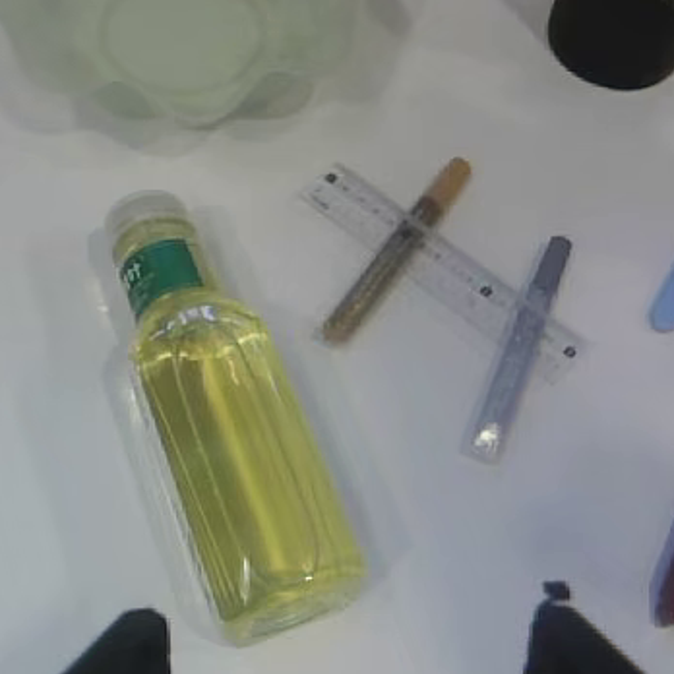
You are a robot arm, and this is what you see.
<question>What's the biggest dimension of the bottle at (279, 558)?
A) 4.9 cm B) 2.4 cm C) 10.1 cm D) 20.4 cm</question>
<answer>D</answer>
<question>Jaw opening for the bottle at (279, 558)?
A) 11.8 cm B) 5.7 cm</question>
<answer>B</answer>
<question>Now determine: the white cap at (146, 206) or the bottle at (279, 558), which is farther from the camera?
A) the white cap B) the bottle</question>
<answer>A</answer>
